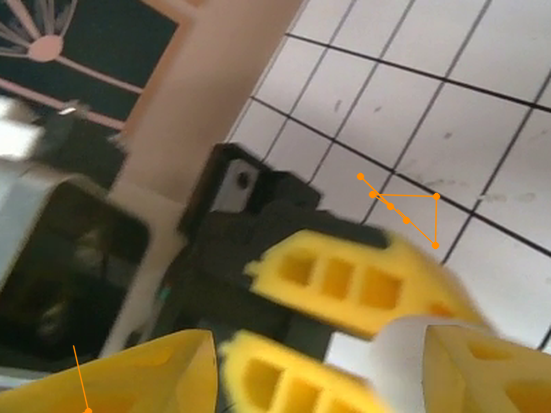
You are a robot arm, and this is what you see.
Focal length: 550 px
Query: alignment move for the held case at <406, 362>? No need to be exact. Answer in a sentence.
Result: The end effector points straight at the held case at <406, 362> after shifting 2 centimeters to the right and 1 centimeter down.
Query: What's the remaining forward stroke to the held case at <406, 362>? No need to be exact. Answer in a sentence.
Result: Moving straight along its axis, the tool tip reaches the level of the held case at <406, 362> after 1 centimeter.
